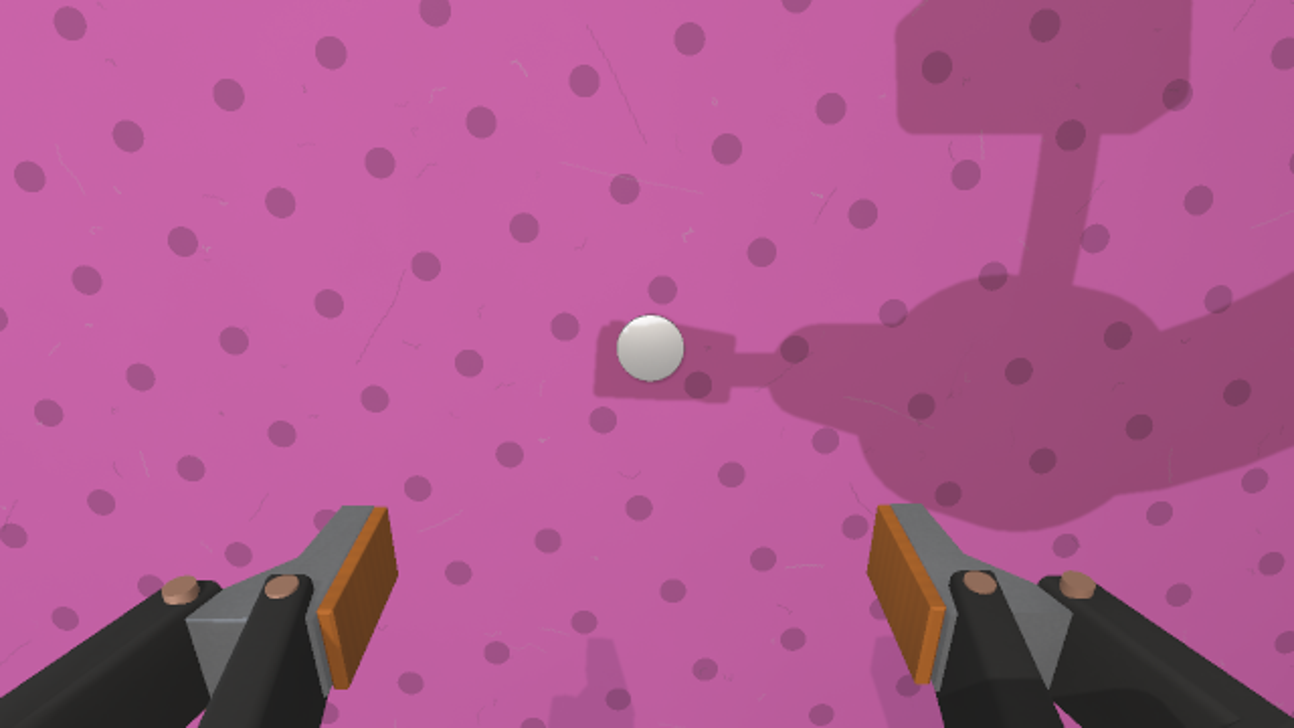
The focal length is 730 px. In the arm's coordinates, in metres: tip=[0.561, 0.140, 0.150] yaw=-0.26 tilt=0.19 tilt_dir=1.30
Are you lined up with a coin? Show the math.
Coin: at (650, 346)
Where the gripper would land: (633, 375)
Offset right in the picture ≈ 0.005 m
Offset up in the picture ≈ 0.011 m
Picture right, in the arm's axes = (cos(yaw), sin(yaw)) = (cos(-0.26), sin(-0.26)) = (0.966, -0.257)
Picture up, in the arm's axes = (-sin(yaw), cos(yaw)) = (0.257, 0.966)
Move = offset right × picture right + offset up × picture up = 0.005 × (0.966, -0.257) + 0.011 × (0.257, 0.966) = (0.008, 0.009) m
Goal = tip + move = (0.561, 0.140) + (0.008, 0.009) = (0.569, 0.149) m
Distance to move = √(0.008² + 0.009²) = 0.012 m
Lined up (within 0.02 m)? 0.012 < 0.02, so yes
